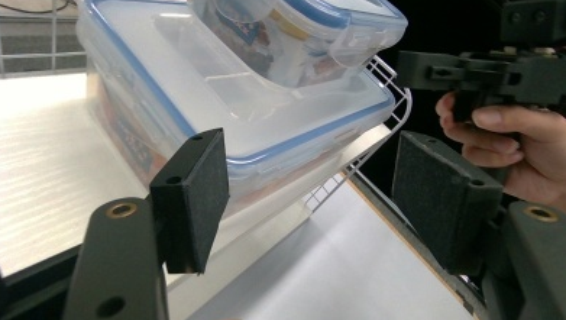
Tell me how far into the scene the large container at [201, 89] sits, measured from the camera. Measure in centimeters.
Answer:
Close to 14.4 centimeters.
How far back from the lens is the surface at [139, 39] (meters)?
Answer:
The surface at [139, 39] sits about 0.146 meters away.
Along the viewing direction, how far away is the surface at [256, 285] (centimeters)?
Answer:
I'd estimate 38.5 centimeters.
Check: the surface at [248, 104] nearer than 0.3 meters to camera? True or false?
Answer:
true
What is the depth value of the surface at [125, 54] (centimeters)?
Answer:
It's about 13.5 centimeters away.
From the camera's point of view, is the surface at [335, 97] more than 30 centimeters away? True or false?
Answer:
false
